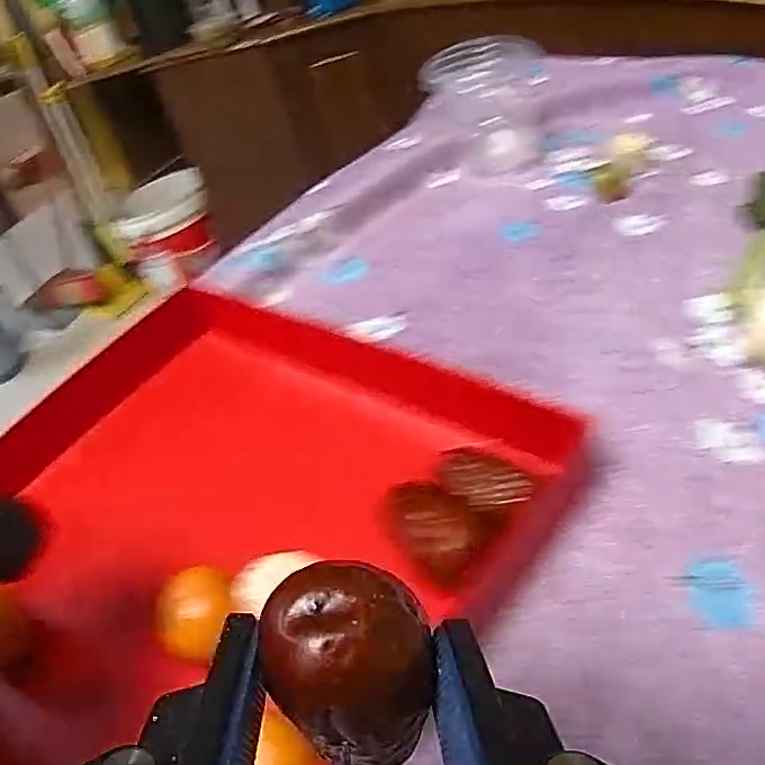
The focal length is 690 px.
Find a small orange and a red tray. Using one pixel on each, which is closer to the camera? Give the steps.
Small orange: pixel (197, 601), depth ≈ 22.0 cm
Red tray: pixel (228, 433), depth ≈ 31.8 cm
Depths: 22.0 < 31.8
Answer: small orange
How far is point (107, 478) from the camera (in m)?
0.317
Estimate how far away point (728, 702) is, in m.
0.177
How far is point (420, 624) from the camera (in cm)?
11.4
